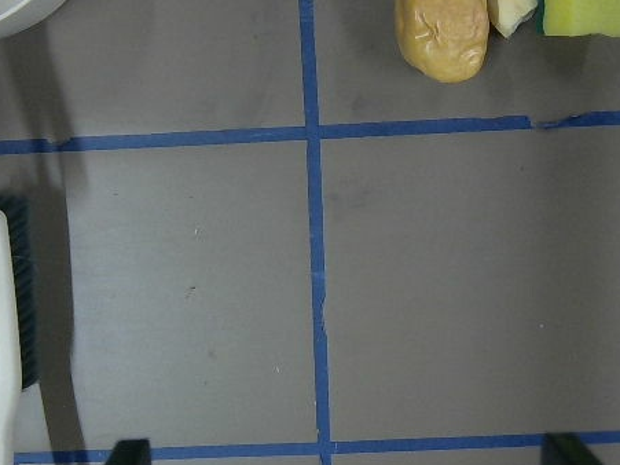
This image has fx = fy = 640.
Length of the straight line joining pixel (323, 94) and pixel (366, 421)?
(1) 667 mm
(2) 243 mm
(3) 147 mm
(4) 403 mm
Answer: 2
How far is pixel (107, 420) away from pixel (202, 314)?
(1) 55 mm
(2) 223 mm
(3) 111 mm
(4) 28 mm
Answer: 3
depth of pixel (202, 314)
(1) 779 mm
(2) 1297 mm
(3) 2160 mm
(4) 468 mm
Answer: 4
